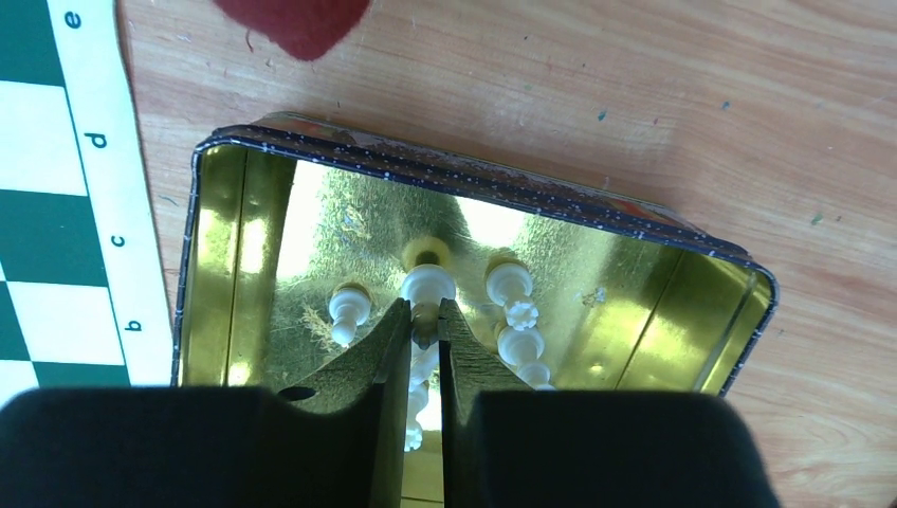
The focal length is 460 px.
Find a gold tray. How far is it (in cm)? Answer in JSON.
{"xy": [325, 200], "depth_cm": 16.4}
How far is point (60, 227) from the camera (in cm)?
16.6
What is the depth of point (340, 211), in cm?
16.6
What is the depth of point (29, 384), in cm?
19.2
